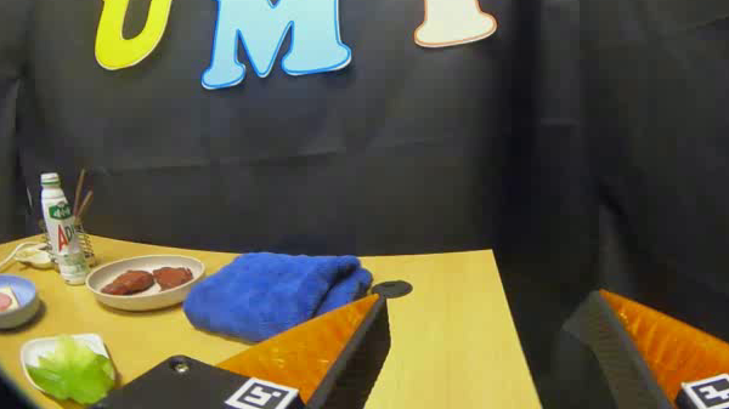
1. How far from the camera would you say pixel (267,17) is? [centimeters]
74.9 centimeters
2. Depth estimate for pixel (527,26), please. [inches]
27.1 inches
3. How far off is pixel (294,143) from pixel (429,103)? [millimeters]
281 millimeters
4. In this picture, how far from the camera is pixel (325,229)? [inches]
31.3 inches
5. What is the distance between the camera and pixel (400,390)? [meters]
0.301 meters
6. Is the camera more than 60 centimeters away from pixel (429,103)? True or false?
true
